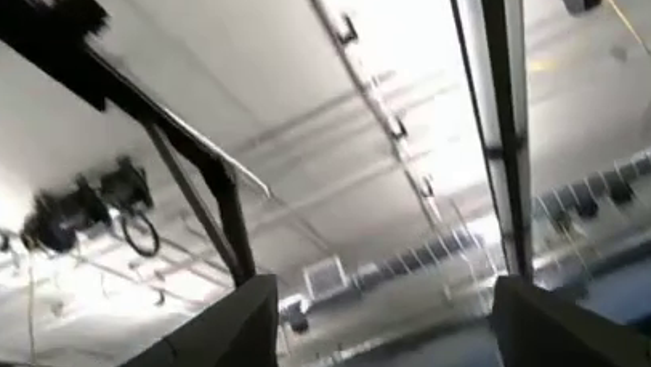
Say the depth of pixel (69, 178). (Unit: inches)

115

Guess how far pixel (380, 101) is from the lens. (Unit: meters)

3.08

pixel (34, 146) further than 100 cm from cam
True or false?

true

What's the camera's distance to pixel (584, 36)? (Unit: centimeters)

302

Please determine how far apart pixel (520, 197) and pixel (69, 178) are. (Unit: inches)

98

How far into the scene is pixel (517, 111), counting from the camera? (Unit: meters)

2.05

